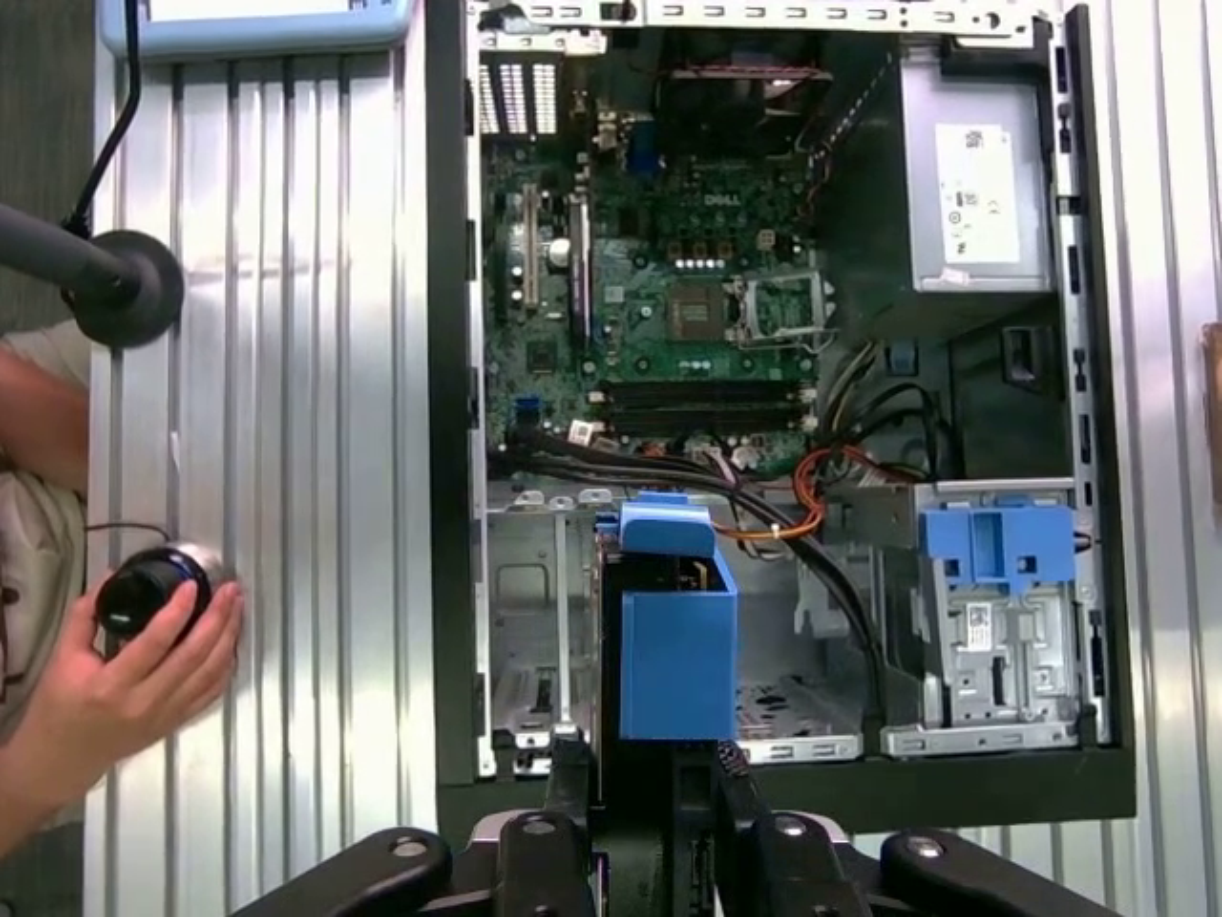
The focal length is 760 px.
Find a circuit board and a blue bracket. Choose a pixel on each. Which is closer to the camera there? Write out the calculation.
Circuit board: pixel (707, 287), depth ≈ 54.6 cm
Blue bracket: pixel (1012, 545), depth ≈ 39.2 cm
Comparison: 39.2 < 54.6
Answer: blue bracket
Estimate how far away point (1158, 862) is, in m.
0.556
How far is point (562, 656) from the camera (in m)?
0.522
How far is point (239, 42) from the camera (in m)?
0.530
